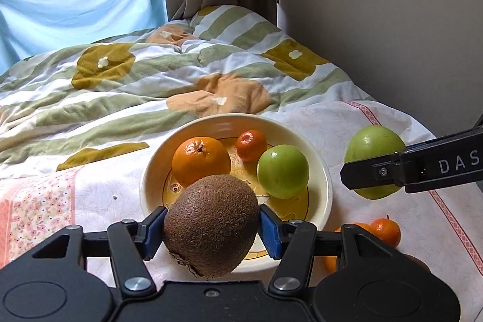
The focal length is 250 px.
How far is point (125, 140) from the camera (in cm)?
61.6
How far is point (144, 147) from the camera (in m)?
0.59
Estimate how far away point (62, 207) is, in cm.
27.7
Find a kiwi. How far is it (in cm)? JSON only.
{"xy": [211, 223], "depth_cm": 11.9}
